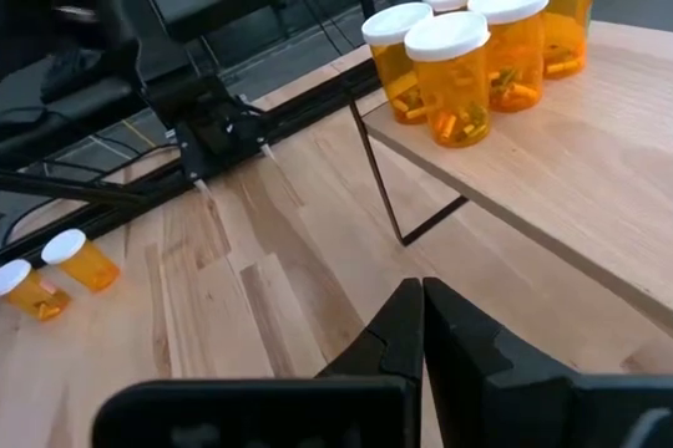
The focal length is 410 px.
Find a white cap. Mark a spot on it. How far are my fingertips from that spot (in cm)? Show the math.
Where the fingertips would meet: pixel (427, 293), depth: about 10.9 cm
White cap: pixel (450, 35), depth: about 21.1 cm
Ahead = object depth - fingertip depth = 21.1 - 10.9 = 10.2 cm
Right of the fingertips: about 2.2 cm
Down from the fingertips: about -11.7 cm
Distance = sqrt(ahead^2 + right^2 + down^2) = sqrt(10.2^2 + 2.2^2 + (-11.7)^2) = 15.7 cm
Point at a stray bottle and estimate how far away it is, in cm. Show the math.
Position in the image: (15, 284)
Edges: (18, 308), (37, 271)
Size in the image = sqrt((37 - 18)^2 + (308 - 271)^2) = 42 px
Physical size: about 4.4 cm
Depth = focal length * physical size / size in the image = 410 * 4.4 / 42 = 43.0 cm
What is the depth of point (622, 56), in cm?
27.0
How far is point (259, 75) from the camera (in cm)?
297.0
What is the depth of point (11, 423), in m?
0.378
